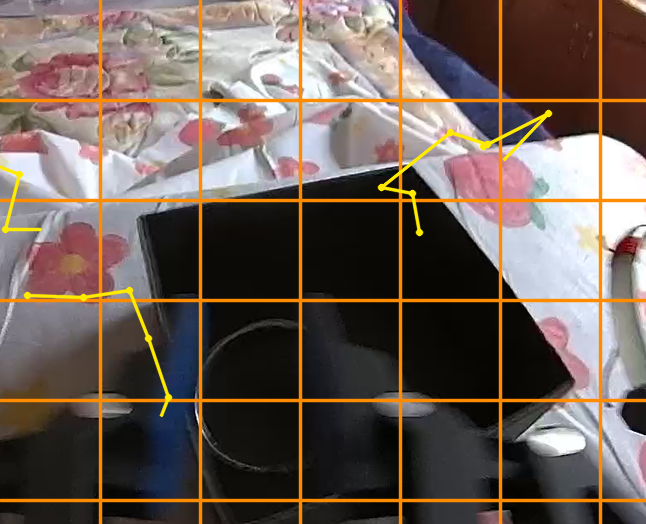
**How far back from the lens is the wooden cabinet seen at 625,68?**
116.5 cm.

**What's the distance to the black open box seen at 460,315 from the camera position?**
21.8 cm.

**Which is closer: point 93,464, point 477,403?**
Point 93,464.

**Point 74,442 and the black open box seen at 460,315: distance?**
17.9 cm.

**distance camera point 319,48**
106.1 cm.

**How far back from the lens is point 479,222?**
31.0 cm.

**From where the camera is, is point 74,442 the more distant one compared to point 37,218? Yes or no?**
No.

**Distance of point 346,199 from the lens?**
22.7 cm.

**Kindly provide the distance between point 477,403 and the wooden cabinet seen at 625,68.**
135.9 cm.

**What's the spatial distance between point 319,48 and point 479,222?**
88.1 cm.

